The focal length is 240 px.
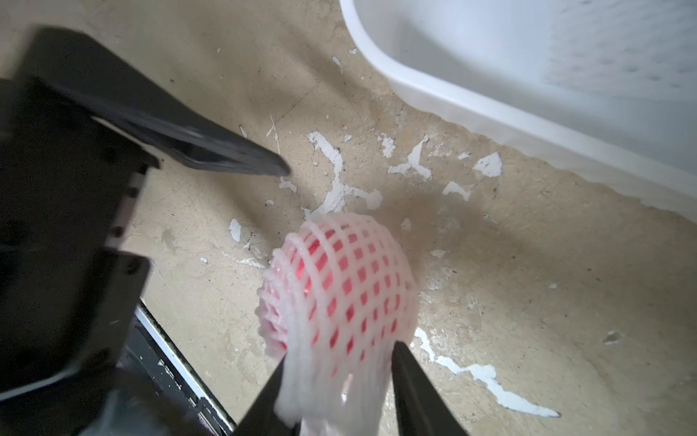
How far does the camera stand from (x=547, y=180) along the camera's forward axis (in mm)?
141

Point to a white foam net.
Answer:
(350, 286)

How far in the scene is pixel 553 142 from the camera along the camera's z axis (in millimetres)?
85

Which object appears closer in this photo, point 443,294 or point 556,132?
point 556,132

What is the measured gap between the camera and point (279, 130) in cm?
18.7

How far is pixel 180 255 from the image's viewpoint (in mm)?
223

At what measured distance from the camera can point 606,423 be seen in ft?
0.457

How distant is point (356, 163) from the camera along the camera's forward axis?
0.564 feet

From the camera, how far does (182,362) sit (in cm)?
23.0

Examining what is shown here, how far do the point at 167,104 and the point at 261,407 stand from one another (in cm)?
9.5

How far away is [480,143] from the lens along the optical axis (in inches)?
5.89

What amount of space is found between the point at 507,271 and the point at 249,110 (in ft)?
0.692

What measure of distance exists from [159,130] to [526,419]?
23.8 centimetres

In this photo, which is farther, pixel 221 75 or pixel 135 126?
pixel 221 75

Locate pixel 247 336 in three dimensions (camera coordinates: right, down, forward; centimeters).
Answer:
(-8.4, 9.4, 20.7)

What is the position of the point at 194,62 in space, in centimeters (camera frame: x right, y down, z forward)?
(-12.9, -12.2, 20.7)

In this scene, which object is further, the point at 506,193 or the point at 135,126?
the point at 506,193
